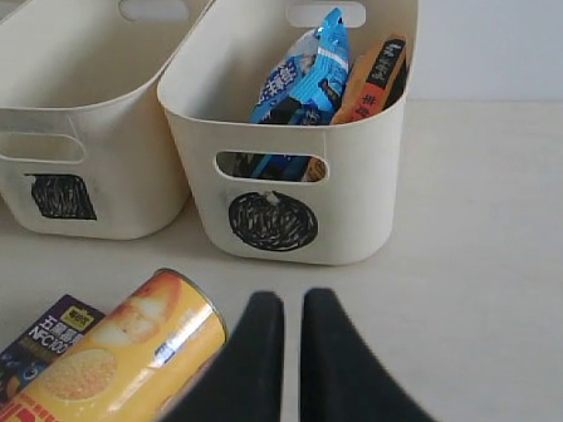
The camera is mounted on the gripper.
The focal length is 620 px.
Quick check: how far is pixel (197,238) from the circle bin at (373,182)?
17.5cm
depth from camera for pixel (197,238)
53.0cm
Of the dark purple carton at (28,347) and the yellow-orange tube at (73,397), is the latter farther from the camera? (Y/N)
N
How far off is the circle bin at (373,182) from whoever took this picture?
42.7cm
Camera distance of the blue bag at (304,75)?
43.9cm
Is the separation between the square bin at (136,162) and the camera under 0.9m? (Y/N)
Y
